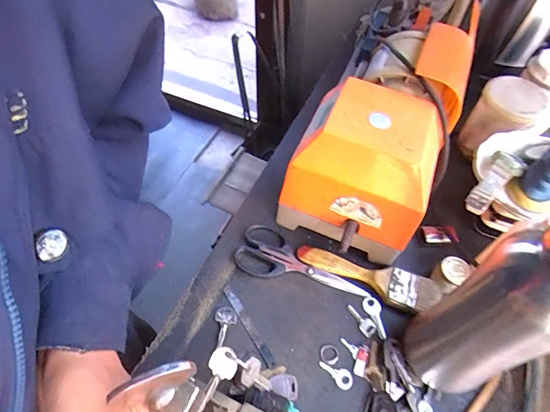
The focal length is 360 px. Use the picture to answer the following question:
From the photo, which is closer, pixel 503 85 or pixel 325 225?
pixel 325 225

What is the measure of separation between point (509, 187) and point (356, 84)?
24.3 cm

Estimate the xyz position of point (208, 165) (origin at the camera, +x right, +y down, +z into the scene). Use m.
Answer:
(-0.268, -0.165, 1.458)

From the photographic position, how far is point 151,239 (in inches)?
12.10

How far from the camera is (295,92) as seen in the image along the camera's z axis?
4.050 feet

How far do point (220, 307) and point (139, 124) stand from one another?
23.3cm

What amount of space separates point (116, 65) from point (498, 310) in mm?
334

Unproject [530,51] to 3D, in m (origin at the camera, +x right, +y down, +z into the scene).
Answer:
(0.444, -0.268, 0.626)

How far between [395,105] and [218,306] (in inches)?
12.05

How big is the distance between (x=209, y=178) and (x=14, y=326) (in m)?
1.29

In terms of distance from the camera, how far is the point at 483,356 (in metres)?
0.30

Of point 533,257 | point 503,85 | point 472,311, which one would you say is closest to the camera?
point 533,257

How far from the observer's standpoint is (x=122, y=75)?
0.25m

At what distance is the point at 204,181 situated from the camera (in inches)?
57.00

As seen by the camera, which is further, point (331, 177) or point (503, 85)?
point (503, 85)

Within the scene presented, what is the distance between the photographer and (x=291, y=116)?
1.33m

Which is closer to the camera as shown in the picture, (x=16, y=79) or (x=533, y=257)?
(x=16, y=79)

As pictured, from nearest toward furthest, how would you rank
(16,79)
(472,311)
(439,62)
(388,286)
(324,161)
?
(16,79) < (472,311) < (324,161) < (388,286) < (439,62)

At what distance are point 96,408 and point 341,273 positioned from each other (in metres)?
0.30

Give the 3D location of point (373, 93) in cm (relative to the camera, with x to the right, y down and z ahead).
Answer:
(11.3, -12.9, 41.1)

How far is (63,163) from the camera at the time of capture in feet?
0.65

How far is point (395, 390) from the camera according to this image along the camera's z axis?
384 millimetres

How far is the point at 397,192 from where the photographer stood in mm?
370
